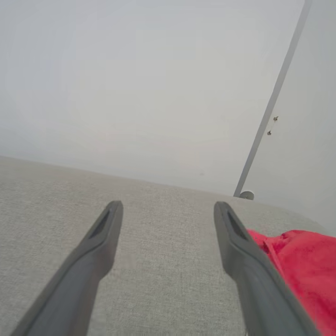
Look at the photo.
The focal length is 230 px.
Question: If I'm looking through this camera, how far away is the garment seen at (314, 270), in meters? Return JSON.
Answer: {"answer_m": 0.249}

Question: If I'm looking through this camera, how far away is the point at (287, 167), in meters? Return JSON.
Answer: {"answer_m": 0.646}

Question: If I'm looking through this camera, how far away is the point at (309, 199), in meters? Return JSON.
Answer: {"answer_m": 0.686}

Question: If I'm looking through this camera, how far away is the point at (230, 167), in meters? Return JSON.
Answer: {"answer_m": 0.588}

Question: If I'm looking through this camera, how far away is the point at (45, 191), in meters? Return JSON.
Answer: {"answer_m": 0.334}

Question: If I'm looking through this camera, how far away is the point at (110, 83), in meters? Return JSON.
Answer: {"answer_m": 0.504}

